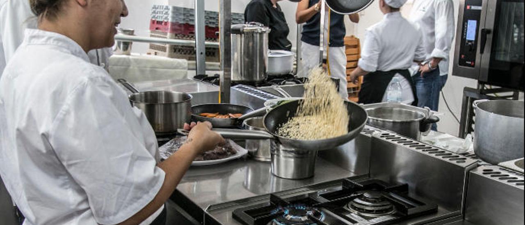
Operator: Less than 3.7 m from the camera: is that where the plate of dark food seen at column 206, row 156 is?
Robot: Yes
Operator: Which of these two is further from the camera: pixel column 484, row 184, pixel column 240, row 70?
Robot: Pixel column 240, row 70
Operator: When you look at this photo, can you tell me which of the two, pixel column 484, row 8 or pixel column 188, row 191, is positioned farther away from the camera that took it?
Robot: Pixel column 484, row 8
Operator: Find the real distance, not the image one, between the plate of dark food seen at column 206, row 156 and pixel column 484, row 8.
Robot: 1.97 m
